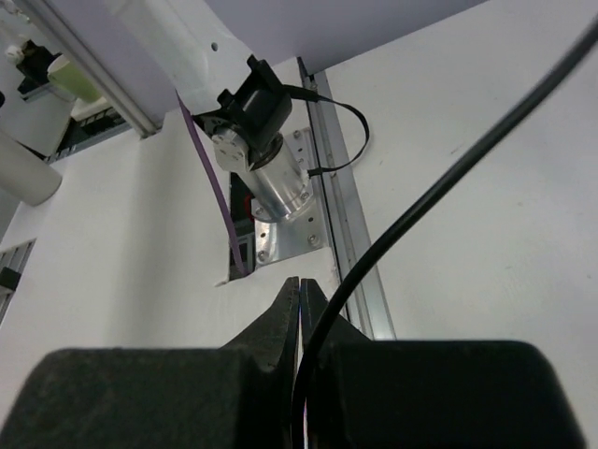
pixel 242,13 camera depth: 55.8 cm
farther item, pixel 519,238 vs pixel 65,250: pixel 65,250
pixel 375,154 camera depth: 44.9 cm
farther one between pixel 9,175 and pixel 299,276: pixel 9,175
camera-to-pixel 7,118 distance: 154.6 cm
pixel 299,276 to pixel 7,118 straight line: 178.4 cm
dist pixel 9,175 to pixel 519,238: 77.2 cm
